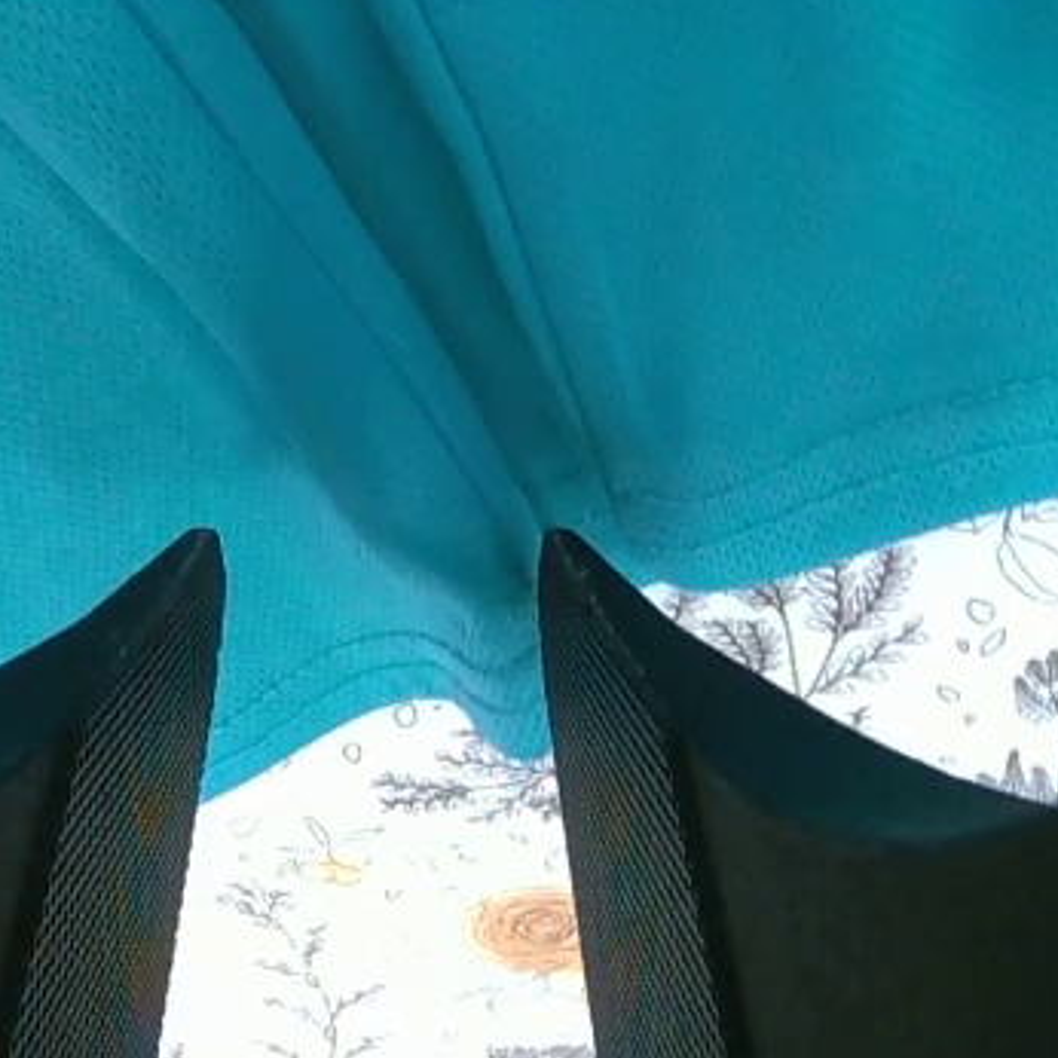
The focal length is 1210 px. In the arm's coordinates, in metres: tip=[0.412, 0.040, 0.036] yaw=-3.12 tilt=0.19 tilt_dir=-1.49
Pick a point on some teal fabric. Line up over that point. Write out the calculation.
Teal fabric: at (374, 108)
Where the gripper would land: (376, 502)
Error right in the picture ≈ 0.000 m
Error up in the picture ≈ 0.051 m
Picture right, in the arm's axes = (cos(yaw), sin(yaw)) = (cos(-3.12), sin(-3.12)) = (-1.000, -0.022)
Picture up, in the arm's axes = (-sin(yaw), cos(yaw)) = (0.022, -1.000)
Move = error right × picture right + error up × picture up = 0.000 × (-1.000, -0.022) + 0.051 × (0.022, -1.000) = (0.001, -0.051) m
New position = tip + move = (0.412, 0.040) + (0.001, -0.051) = (0.413, -0.011) m
Distance to move = √(0.001² + (-0.051)²) = 0.051 m
Lined up before the move (within 0.02 m)? 0.051 ≥ 0.02, so no
